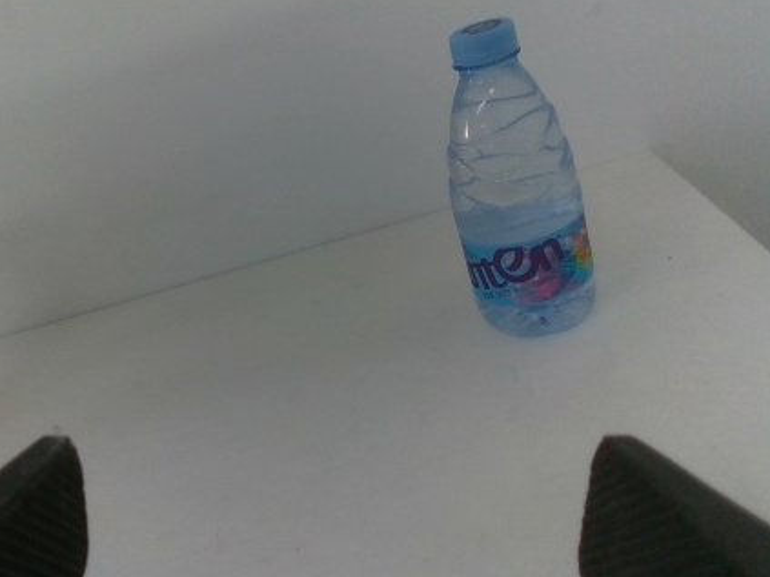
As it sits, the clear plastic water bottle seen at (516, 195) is 162 millimeters tall.
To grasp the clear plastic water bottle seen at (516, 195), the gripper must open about 60 millimeters.
